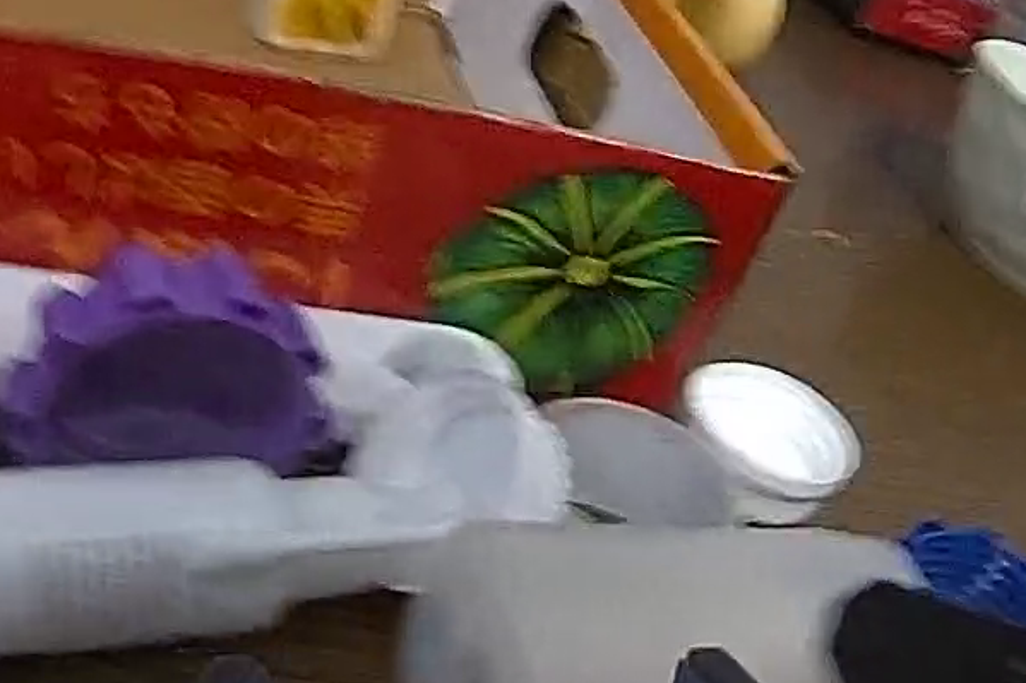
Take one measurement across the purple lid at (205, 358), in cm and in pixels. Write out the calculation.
Physical span ≈ 4.7 cm
Edge pixels: (35, 353), (322, 362)
Span in the image = sqrt((322 - 35)^2 + (362 - 353)^2) = 287 px
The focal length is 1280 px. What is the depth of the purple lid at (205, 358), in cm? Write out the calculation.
Depth = focal length * physical span / span in the image = 1280 * 4.7 / 287 = 21.0 cm
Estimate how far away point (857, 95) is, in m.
0.573
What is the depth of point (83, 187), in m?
0.223
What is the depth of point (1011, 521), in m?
0.323
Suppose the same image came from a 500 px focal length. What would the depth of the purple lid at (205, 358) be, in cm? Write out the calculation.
Depth = focal length * physical span / span in the image = 500 * 4.7 / 287 = 8.2 cm
